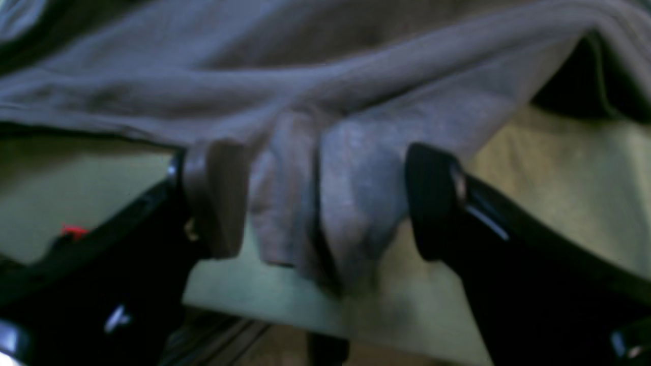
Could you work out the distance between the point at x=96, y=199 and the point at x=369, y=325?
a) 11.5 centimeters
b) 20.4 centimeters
b)
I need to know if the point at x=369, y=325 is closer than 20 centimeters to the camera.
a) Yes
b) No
a)
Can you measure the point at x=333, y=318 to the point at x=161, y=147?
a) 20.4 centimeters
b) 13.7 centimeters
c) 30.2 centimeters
b)
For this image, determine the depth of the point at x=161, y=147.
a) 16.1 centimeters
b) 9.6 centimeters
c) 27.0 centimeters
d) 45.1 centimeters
a)
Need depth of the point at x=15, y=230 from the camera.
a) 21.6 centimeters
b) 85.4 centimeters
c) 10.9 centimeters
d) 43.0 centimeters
a)
